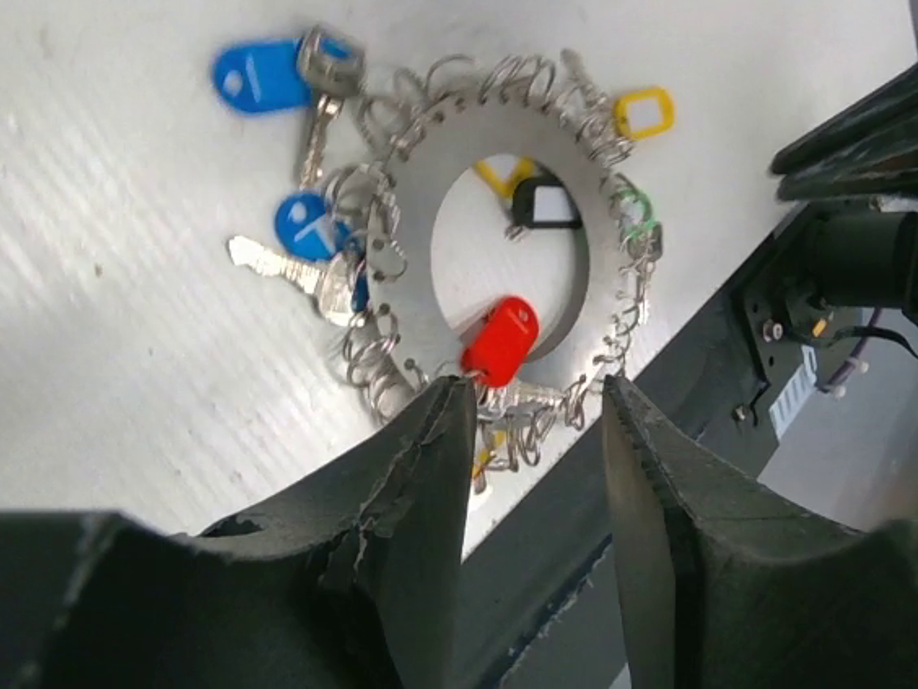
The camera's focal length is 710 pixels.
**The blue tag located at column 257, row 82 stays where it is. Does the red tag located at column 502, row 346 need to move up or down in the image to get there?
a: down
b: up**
b

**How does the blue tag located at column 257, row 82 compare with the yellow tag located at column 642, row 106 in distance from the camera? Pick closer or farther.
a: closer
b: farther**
a

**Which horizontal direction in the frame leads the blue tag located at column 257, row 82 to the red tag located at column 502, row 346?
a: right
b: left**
a

